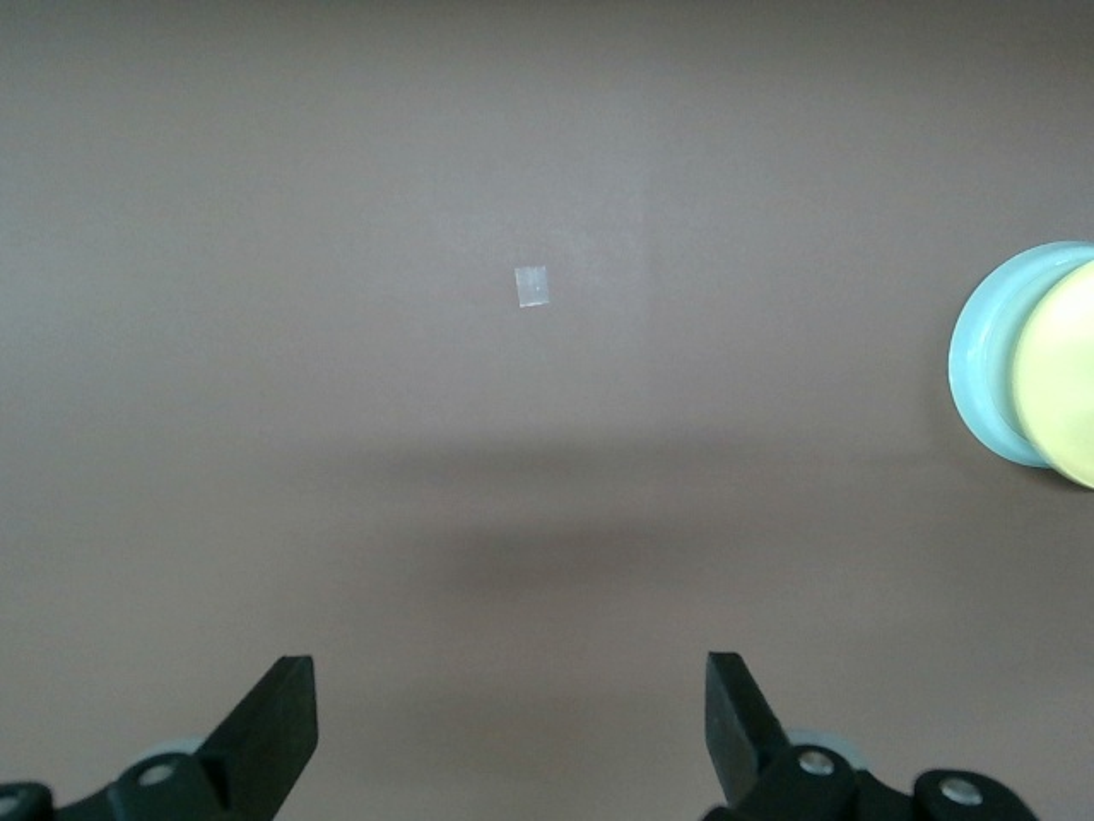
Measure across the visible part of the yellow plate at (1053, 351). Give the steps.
Physical size: about 12.2 cm
Edge pixels: (1052, 288), (1052, 466)
Apparent size = 466 - 288 = 178 px
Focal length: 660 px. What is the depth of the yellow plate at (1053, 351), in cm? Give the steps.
Distance from the camera = focal length * physical size / apparent size = 660 * 12.2 / 178 = 45.2 cm
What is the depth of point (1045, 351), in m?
0.441
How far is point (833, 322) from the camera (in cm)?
52.3
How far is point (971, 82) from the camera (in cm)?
49.8
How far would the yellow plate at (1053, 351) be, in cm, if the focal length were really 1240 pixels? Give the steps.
Distance from the camera = focal length * physical size / apparent size = 1240 * 12.2 / 178 = 85.0 cm
